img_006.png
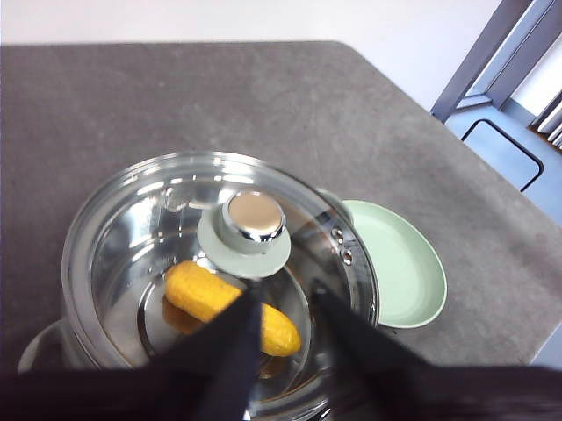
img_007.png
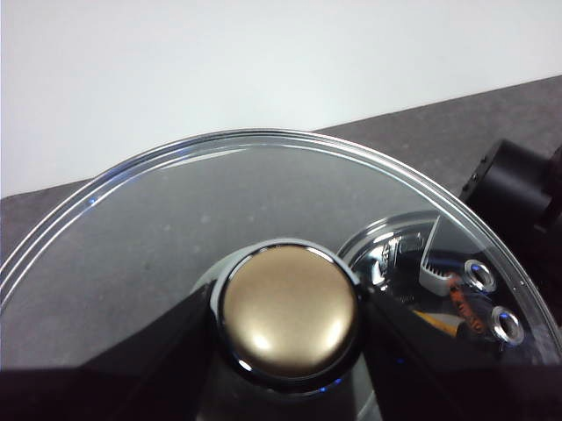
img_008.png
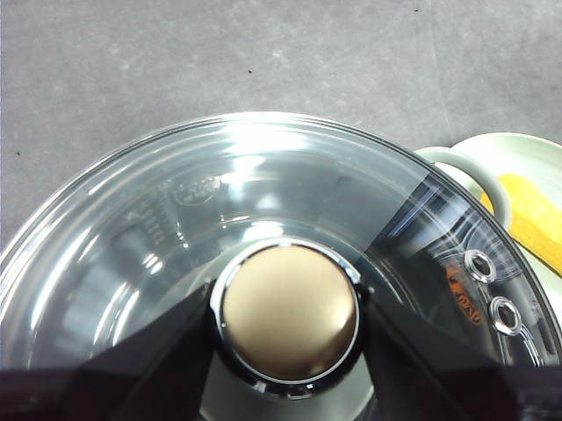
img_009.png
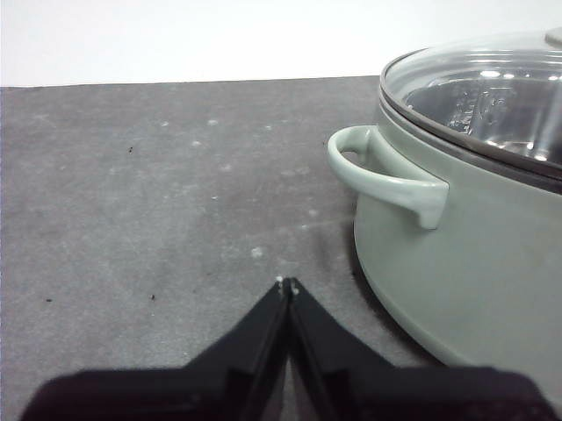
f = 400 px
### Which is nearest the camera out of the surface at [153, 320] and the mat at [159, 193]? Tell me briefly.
the surface at [153, 320]

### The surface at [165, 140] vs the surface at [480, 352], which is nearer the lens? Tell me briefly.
The nearer one is the surface at [480, 352].

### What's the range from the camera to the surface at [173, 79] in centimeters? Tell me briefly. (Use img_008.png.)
About 40.8 cm.

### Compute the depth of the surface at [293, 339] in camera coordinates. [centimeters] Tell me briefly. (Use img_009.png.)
The depth is 10.8 cm.

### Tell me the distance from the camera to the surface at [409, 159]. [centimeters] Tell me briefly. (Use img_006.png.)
Approximately 78.1 cm.

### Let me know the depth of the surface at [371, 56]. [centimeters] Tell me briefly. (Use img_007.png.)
That's 80.1 cm.

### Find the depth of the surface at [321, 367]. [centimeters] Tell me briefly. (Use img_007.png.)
About 9.8 cm from the camera.

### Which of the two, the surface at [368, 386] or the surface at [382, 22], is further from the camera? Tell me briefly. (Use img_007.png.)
The surface at [382, 22] is deeper.

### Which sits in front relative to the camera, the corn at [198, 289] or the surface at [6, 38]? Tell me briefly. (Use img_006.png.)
The corn at [198, 289], I think.

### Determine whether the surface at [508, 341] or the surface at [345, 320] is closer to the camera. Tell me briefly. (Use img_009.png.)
Should be the surface at [508, 341].

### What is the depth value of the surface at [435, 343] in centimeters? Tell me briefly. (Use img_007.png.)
Approximately 8.8 cm.

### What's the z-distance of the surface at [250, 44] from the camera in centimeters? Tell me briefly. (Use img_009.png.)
That's 71.5 cm.

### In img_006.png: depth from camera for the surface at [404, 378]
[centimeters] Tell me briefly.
6.1 cm or so.

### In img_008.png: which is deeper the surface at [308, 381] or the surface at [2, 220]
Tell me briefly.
It's the surface at [2, 220].

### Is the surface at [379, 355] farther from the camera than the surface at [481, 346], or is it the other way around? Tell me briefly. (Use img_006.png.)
The surface at [481, 346] is further away.

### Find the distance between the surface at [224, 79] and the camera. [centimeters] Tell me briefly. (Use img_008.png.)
41.5 cm.

